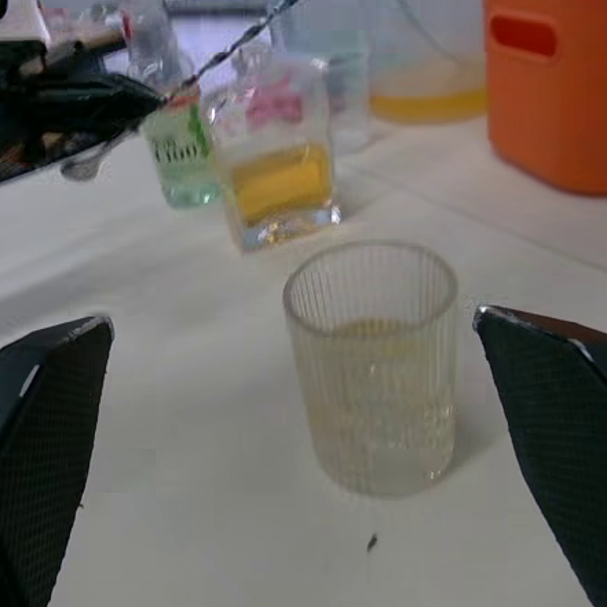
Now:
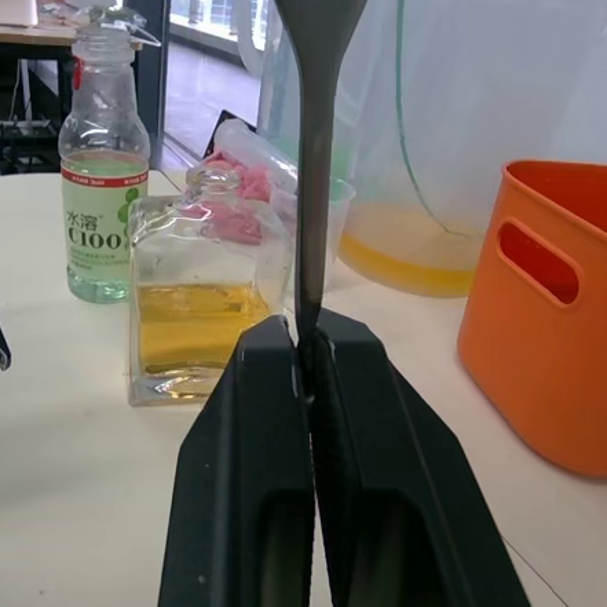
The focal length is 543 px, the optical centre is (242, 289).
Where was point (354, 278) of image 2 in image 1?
[391, 129]
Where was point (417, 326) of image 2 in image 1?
[456, 144]
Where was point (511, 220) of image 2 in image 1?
[496, 13]
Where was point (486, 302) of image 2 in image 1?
[499, 92]
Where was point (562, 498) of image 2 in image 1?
[598, 213]
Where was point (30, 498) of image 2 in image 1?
[199, 317]
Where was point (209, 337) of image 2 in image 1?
[285, 186]
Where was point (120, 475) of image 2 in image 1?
[253, 290]
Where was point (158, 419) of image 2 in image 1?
[268, 256]
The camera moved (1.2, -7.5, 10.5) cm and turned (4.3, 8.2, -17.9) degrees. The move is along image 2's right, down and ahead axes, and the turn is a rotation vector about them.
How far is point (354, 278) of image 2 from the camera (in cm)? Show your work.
Match in image 1: (391, 129)
Lens distortion: small
Corrected for the turn = (391, 129) rotated by (-4.3, -8.2, 17.9) degrees = (343, 215)
Parallax in y = 215 - 278 = -63 px
Pixels from centre = 215 - 289 = -74 px
Depth = (focal length * move down - pixels from centre * move ahead) / parallax = (543 * (-7.5) - (-74) * 10.5) / (-63) = (-4072.5 - (-777)) / (-63) = -3295.5 / (-63) = 52.3 cm
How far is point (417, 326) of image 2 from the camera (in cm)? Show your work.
Match in image 1: (456, 144)
Lens distortion: small
Corrected for the turn = (456, 144) rotated by (-4.3, -8.2, 17.9) degrees = (395, 248)
Parallax in y = 248 - 326 = -78 px
Pixels from centre = 248 - 289 = -41 px
Depth = (focal length * move down - pixels from centre * move ahead) / parallax = (543 * (-7.5) - (-41) * 10.5) / (-78) = (-4072.5 - (-430.5)) / (-78) = -3642 / (-78) = 46.7 cm
